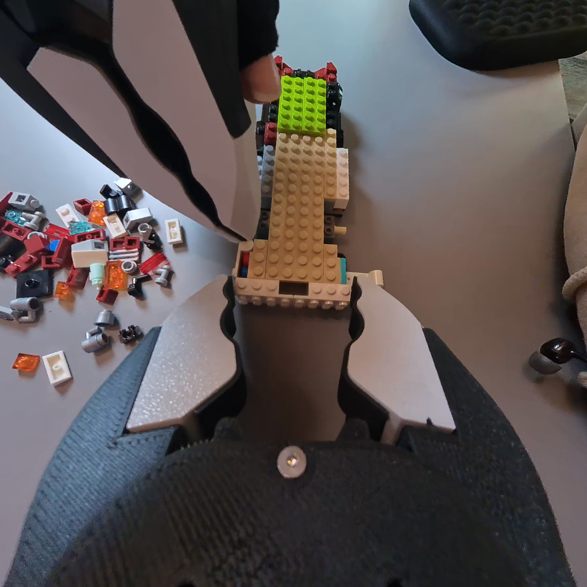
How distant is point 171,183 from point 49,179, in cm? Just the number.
12.9
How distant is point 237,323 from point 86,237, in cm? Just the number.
10.7
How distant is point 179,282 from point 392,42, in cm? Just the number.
29.4
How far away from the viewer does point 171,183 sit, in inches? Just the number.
4.2
